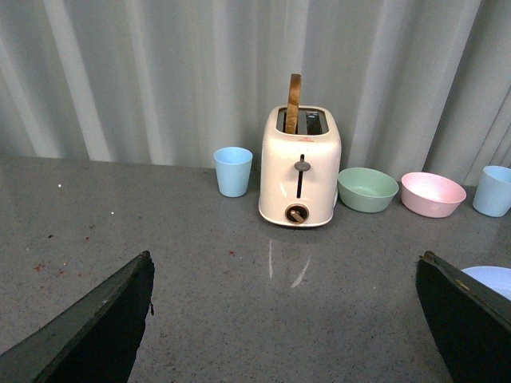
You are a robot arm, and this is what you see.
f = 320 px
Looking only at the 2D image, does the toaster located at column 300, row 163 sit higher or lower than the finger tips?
higher

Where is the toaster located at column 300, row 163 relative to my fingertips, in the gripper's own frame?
2.3 inches to the right, 5.0 inches down, 14.2 inches forward

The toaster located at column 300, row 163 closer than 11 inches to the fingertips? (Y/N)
N

